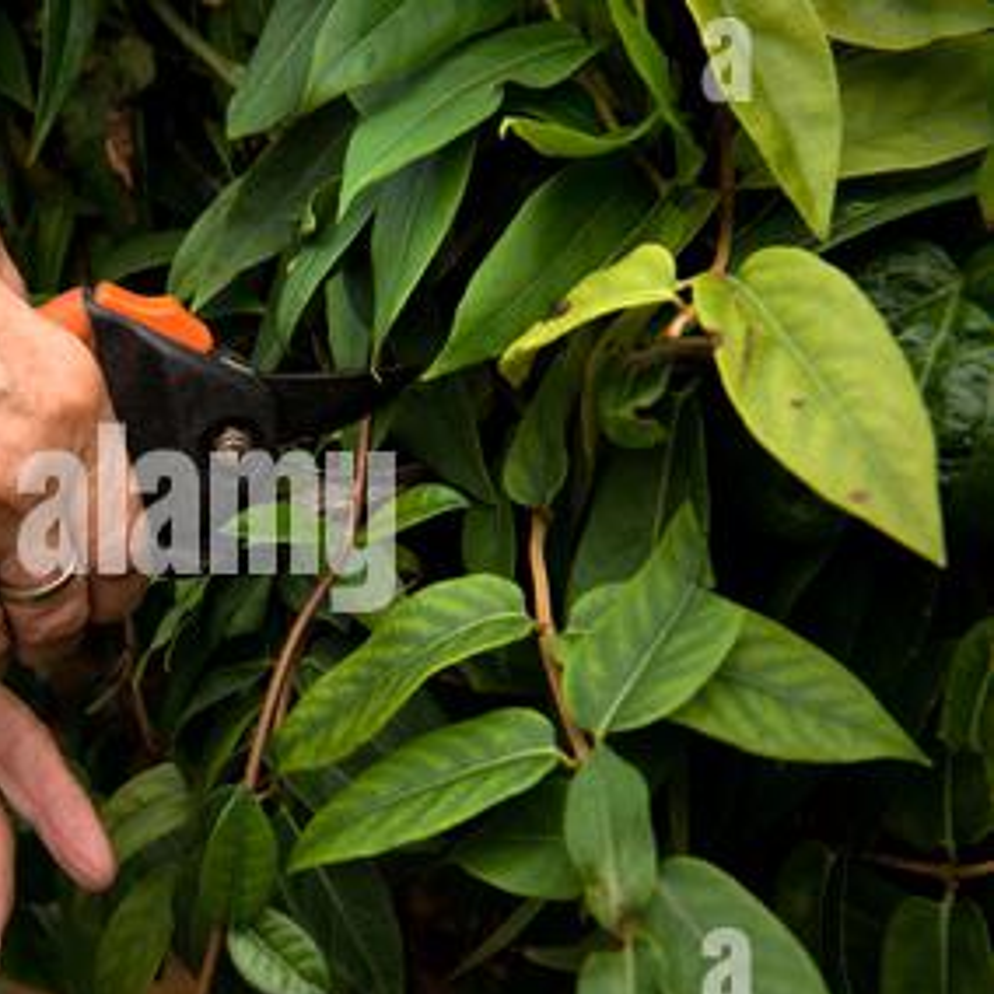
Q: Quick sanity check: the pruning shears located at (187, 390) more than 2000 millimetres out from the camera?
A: No
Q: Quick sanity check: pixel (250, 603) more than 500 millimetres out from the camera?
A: Yes
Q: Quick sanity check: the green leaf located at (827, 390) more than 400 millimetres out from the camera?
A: Yes
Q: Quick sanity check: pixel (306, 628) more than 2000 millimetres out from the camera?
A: No
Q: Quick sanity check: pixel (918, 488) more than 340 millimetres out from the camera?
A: Yes
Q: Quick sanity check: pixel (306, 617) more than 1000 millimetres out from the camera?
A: No
